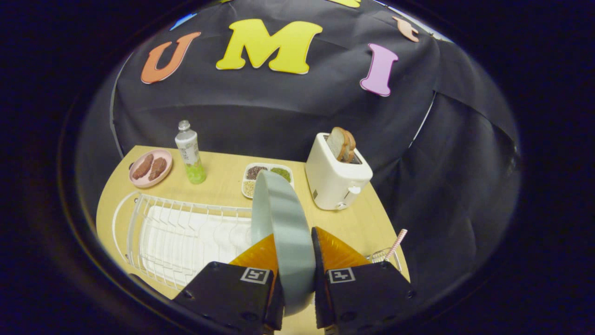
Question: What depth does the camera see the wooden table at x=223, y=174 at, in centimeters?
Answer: 47.8

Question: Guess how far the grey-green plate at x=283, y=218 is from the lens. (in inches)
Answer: 4.0

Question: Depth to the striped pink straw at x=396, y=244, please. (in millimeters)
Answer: 232

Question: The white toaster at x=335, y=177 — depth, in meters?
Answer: 0.361

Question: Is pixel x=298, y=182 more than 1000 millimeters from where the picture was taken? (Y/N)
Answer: N

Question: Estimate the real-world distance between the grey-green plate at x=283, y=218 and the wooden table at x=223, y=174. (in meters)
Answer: 0.460

